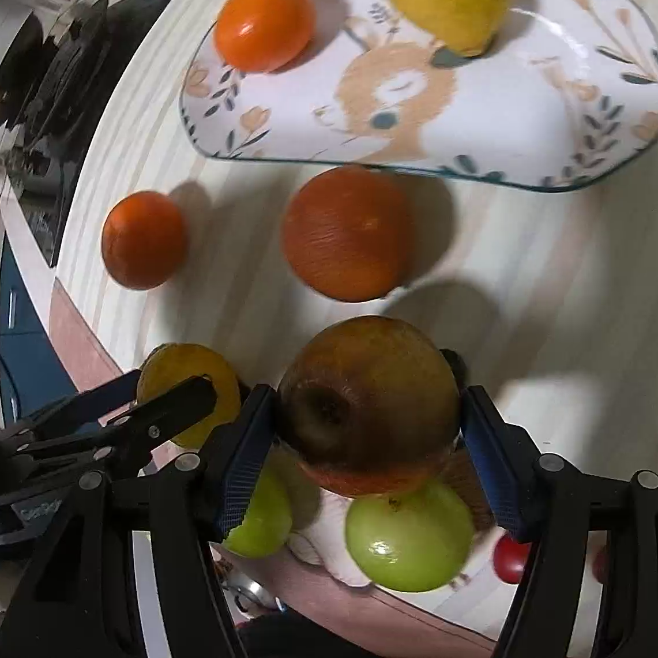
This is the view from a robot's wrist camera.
Could you tell me whether the orange at x=349, y=226 would fit into a gap 0.099 meters wide? (Y/N)
Answer: Y
What's the z-distance of the orange at x=349, y=226 from the camera, in m? Number only.
Answer: 0.121
depth of the lemon at x=169, y=365
(in m) Number only.
Answer: 0.159
